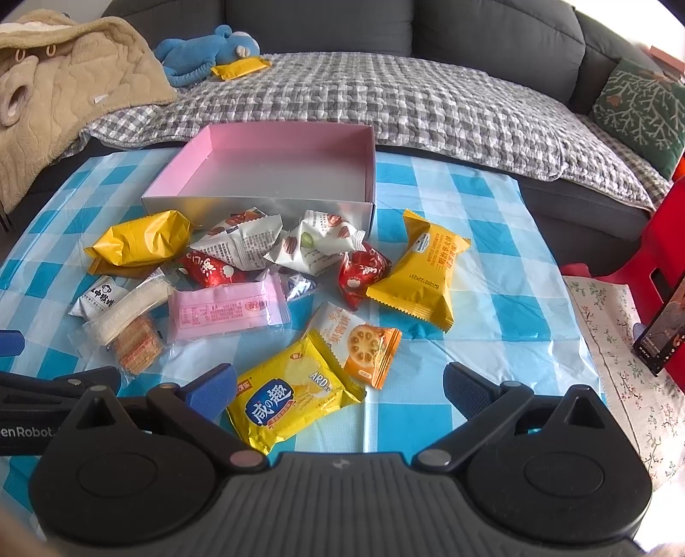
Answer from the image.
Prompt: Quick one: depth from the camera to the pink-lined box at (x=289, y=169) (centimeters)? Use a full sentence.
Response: The pink-lined box at (x=289, y=169) is at a depth of 40.2 cm.

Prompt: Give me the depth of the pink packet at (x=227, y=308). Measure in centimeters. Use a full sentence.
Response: The range from the camera to the pink packet at (x=227, y=308) is 22.6 cm.

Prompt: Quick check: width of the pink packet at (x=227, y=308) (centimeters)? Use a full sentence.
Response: In reality, the pink packet at (x=227, y=308) is 3.6 cm wide.

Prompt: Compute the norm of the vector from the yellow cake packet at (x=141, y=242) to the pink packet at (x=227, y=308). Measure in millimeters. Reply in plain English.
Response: Straight-line distance, the yellow cake packet at (x=141, y=242) to the pink packet at (x=227, y=308): 117 mm.

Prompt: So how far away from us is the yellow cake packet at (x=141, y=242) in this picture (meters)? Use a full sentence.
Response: In camera coordinates, the yellow cake packet at (x=141, y=242) has a depth of 0.250 m.

